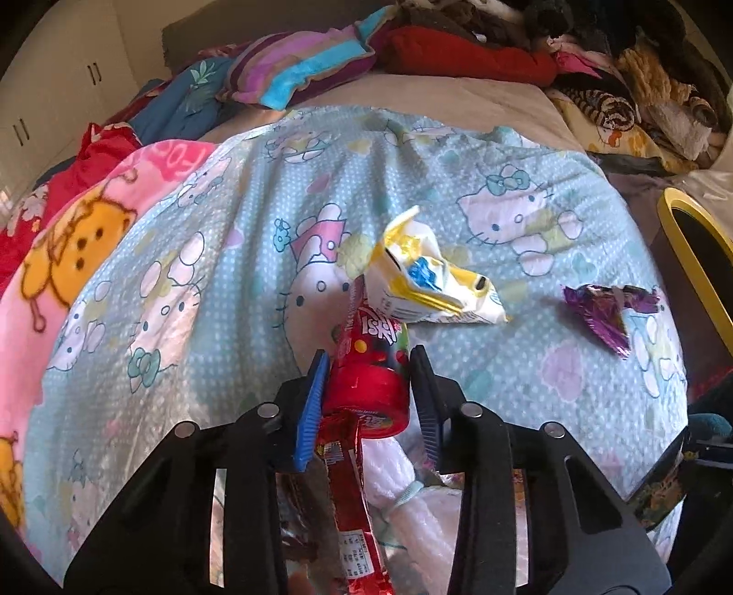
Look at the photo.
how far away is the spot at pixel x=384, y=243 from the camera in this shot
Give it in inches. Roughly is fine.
~4 in
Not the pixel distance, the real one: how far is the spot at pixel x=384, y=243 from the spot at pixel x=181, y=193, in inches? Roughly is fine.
~12 in
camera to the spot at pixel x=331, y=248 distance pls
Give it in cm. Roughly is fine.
~20 cm
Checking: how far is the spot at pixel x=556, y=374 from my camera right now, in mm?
~128 mm
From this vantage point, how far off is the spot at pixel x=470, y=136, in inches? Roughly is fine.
~12 in
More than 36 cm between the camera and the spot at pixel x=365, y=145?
Nope
